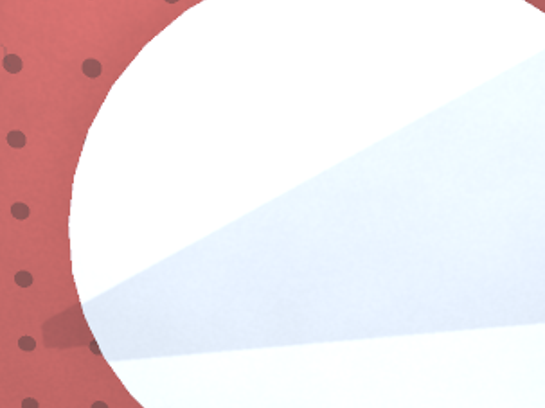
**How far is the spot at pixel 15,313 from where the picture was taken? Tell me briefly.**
11.2cm or so.

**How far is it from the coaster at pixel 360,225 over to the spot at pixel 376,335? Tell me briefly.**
Roughly 1.8cm.

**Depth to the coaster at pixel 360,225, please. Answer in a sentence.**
The coaster at pixel 360,225 sits about 9.8cm away.

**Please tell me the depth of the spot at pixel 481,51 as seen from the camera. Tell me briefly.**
8.7cm from the camera.

